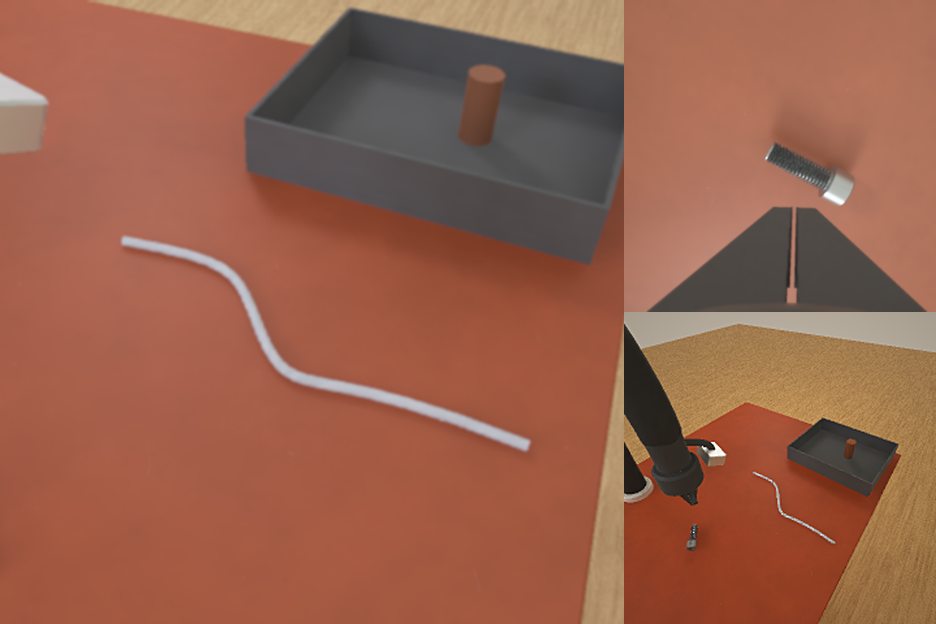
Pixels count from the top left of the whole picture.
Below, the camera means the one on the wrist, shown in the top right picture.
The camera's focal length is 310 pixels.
What distance separates the bolt @ column 827, row 181 from the camera? Use cm.

About 21.2 cm.

please estimate depth for pixel column 914, row 195
Use cm.

About 23.2 cm.

Determine whether pixel column 708, row 224 or pixel column 896, row 21 is closer to the camera.

Pixel column 896, row 21.

Is it pixel column 922, row 31 or pixel column 721, row 108 that's farther from the camera?

Pixel column 721, row 108.

Nearer to camera: pixel column 778, row 1, or pixel column 861, row 252?

Pixel column 861, row 252.

